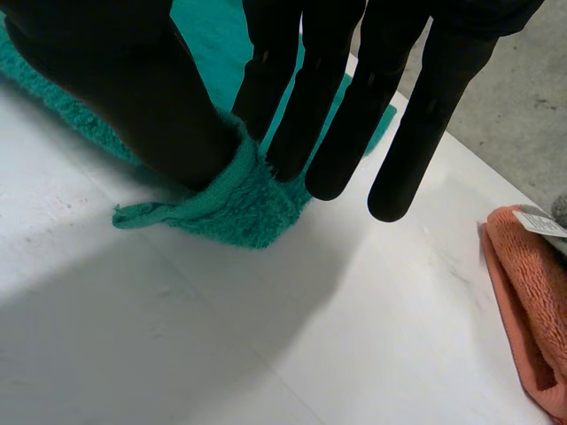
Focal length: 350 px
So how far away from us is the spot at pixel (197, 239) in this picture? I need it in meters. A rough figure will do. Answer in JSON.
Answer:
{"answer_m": 0.14}
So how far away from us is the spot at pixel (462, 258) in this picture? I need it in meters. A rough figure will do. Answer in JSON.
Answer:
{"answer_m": 0.25}
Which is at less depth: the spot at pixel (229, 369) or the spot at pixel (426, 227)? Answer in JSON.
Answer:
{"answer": "spot at pixel (229, 369)"}
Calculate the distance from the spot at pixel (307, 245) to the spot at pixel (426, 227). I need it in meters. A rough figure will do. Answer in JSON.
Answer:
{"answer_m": 0.12}
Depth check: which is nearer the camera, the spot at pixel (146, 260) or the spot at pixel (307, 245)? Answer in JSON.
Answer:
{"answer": "spot at pixel (146, 260)"}
